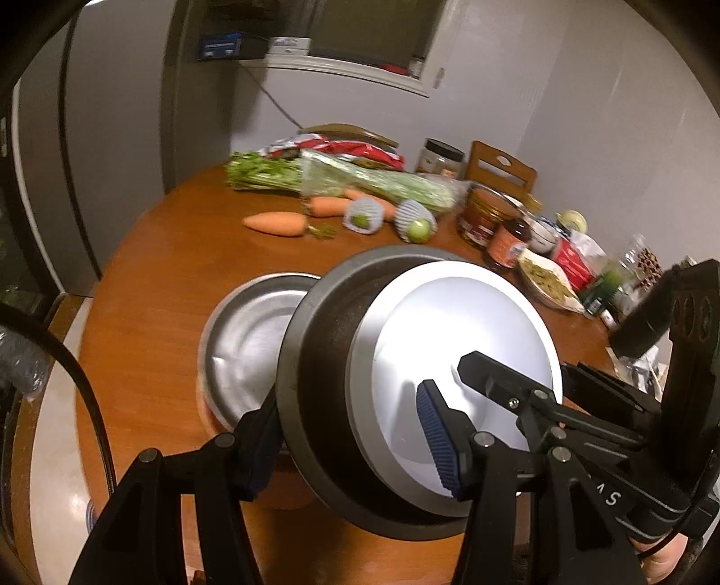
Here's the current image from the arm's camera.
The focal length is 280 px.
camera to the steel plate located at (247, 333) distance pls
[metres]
Its depth is about 0.207 metres.
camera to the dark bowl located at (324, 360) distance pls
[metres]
Its depth is about 0.116 metres.
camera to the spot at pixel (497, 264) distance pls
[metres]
Its depth is about 0.439 metres.
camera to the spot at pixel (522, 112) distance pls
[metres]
Its depth is about 1.005 metres.
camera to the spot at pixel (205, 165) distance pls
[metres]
Its depth is about 0.906 metres.
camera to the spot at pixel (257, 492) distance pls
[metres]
Its depth is about 0.067 metres.
